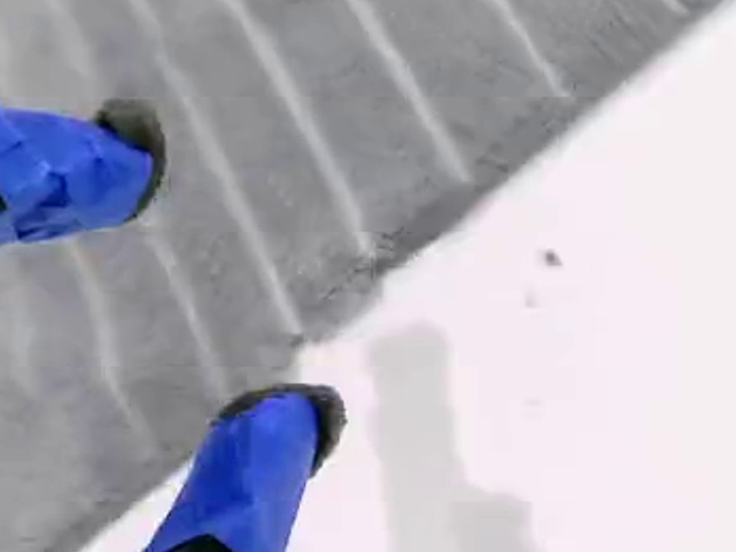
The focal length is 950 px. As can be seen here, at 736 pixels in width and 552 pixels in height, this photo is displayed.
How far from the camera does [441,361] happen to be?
18.6 cm

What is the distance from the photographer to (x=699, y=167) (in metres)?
0.168

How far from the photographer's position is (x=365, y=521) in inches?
7.42

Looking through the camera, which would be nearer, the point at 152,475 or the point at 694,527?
the point at 694,527

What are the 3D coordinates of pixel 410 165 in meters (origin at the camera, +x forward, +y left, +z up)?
(0.195, -0.009, 0.023)

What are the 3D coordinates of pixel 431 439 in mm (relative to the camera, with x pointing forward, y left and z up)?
(185, -12, -32)

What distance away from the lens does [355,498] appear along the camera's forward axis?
0.190m

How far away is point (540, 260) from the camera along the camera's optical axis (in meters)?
0.180

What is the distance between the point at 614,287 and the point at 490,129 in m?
0.040

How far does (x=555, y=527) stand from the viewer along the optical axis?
0.170 meters

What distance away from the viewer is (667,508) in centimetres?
16.2

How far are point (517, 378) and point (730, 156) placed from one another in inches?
2.14

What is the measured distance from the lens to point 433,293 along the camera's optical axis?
0.190 meters

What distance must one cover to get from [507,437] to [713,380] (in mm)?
38

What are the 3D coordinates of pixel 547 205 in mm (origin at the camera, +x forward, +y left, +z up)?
(180, -34, 13)

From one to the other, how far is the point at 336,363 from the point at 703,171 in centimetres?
8.1

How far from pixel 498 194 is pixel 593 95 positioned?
2.5 centimetres

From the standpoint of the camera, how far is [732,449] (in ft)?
0.519

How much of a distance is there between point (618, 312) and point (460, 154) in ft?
0.148
